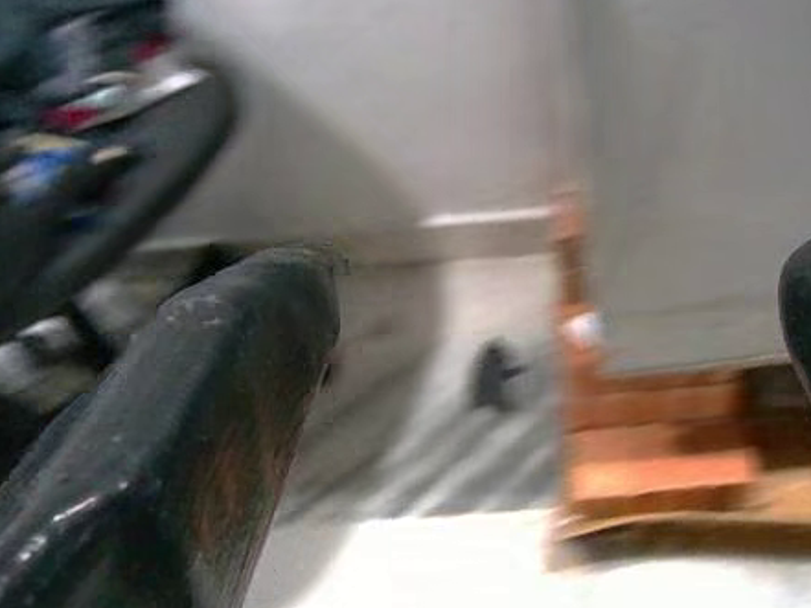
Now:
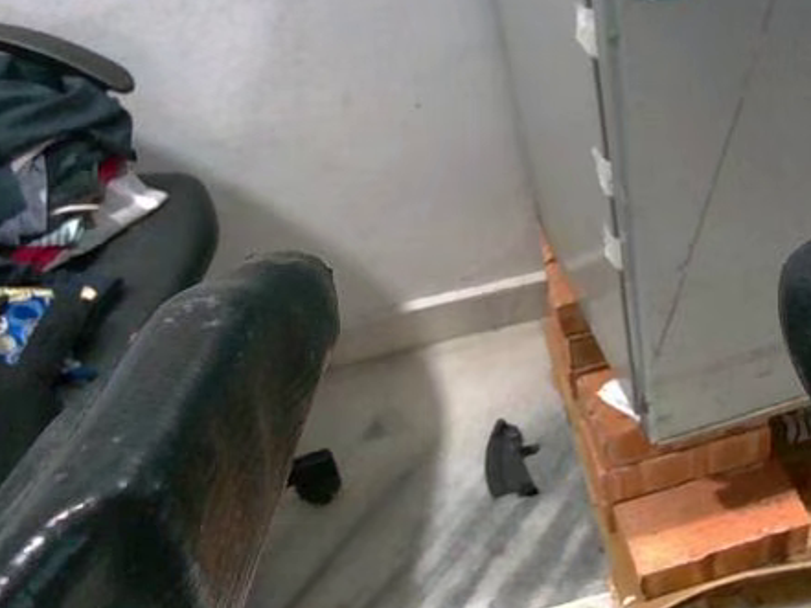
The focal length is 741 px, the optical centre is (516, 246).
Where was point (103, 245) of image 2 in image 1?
[135, 113]
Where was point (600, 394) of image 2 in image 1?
[573, 324]
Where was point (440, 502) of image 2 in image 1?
[419, 404]
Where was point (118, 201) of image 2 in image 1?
[157, 75]
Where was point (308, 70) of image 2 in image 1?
out of view
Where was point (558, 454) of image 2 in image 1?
[541, 378]
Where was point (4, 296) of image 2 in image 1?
[32, 145]
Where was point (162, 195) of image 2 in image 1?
[201, 76]
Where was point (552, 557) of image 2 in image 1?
[511, 469]
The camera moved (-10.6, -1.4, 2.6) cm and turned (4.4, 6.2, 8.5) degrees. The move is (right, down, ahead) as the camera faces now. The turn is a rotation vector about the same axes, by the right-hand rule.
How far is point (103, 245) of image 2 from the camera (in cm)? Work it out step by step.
In image 1: (135, 113)
Lens distortion: small
Corrected for the turn = (135, 113) rotated by (-4.4, -6.2, -8.5) degrees = (19, 231)
Disparity in x = 19 - 103 = -84 px
Pixels from centre = 19 - 516 = -497 px
Depth = (focal length × move right - pixels from centre × move ahead) / disparity = (741 × (-10.6) - (-497) × 2.6) / (-84) = (-7854.6 - (-1292.2)) / (-84) = -6562.4 / (-84) = 78.1 cm
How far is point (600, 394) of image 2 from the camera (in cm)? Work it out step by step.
In image 1: (573, 324)
Lens distortion: small
Corrected for the turn = (573, 324) rotated by (-4.4, -6.2, -8.5) degrees = (508, 378)
Disparity in x = 508 - 600 = -92 px
Pixels from centre = 508 - 516 = -8 px
Depth = (focal length × move right - pixels from centre × move ahead) / disparity = (741 × (-10.6) - (-8) × 2.6) / (-92) = (-7854.6 - (-20.8)) / (-92) = -7833.8 / (-92) = 85.2 cm
